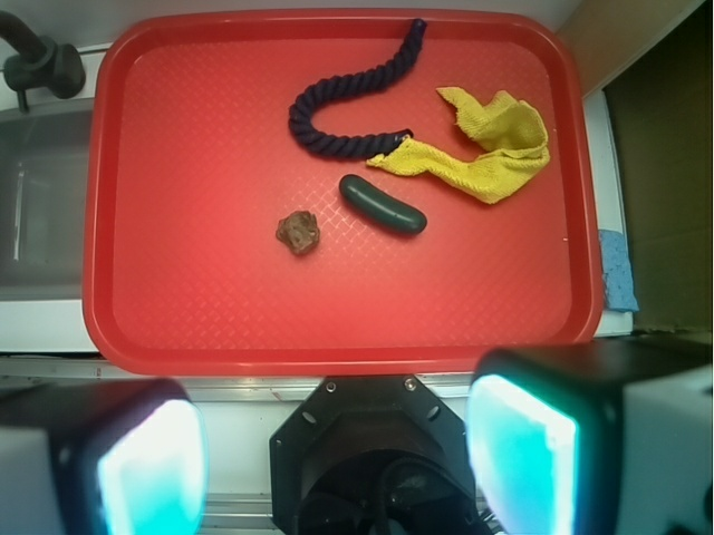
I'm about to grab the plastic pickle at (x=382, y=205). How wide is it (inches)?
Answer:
~0.9 in
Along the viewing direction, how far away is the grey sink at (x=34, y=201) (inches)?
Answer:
~12.3 in
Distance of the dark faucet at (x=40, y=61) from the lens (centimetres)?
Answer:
~27.5 cm
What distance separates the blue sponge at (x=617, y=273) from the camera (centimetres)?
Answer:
~29.4 cm
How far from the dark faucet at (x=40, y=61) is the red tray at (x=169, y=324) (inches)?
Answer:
~9.7 in
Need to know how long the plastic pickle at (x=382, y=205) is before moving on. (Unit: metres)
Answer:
~0.071 m
